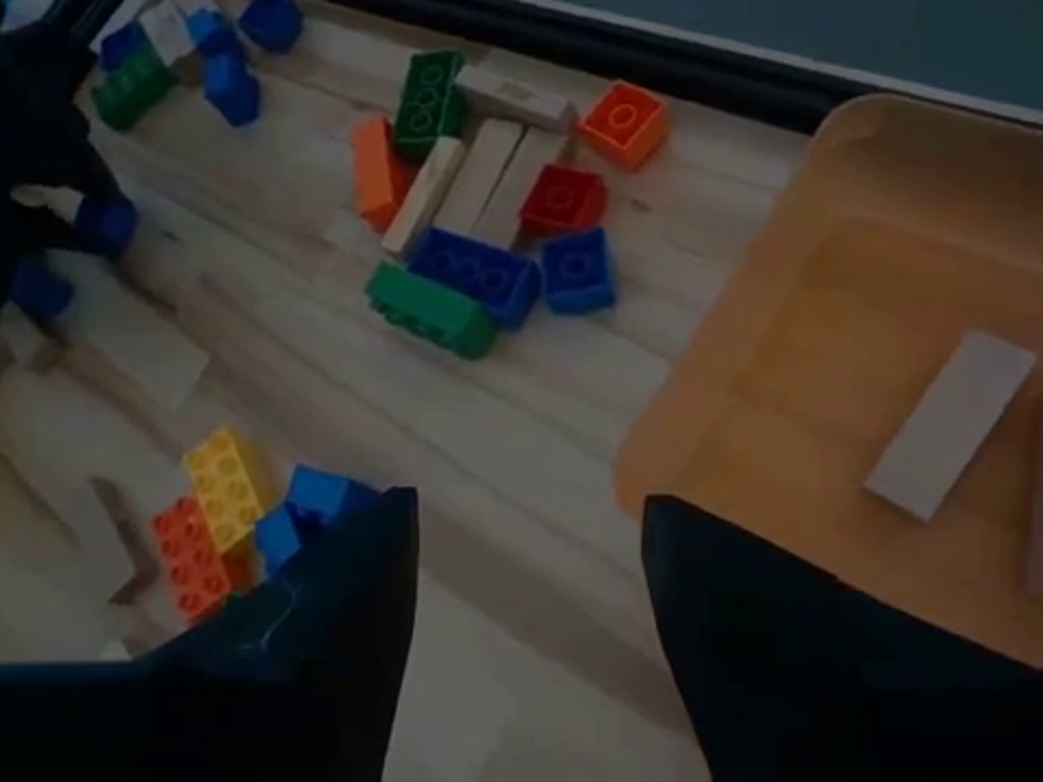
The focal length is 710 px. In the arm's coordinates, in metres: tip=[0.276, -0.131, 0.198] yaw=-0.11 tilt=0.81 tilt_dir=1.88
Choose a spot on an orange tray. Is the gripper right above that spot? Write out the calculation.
Orange tray: at (857, 370)
Going straight down, the gripper lands at: (697, 607)
Offset right in the image: about 0.075 m
Offset up in the image: about 0.094 m
Image right, in the arm's axes = (cos(yaw), sin(yaw)) = (cos(-0.11), sin(-0.11)) = (0.994, -0.110)
Image up, in the arm's axes = (-sin(yaw), cos(yaw)) = (0.110, 0.994)
Move = offset right * image right + offset up * image up = 0.075 * (0.994, -0.110) + 0.094 * (0.110, 0.994) = (0.085, 0.085) m
Target = tip + move = (0.276, -0.131) + (0.085, 0.085) = (0.361, -0.046) m
Length of the move = sqrt(0.085^2 + 0.085^2) = 0.120 m
Lined up (within 0.02 m)? 0.120 >= 0.02, so no
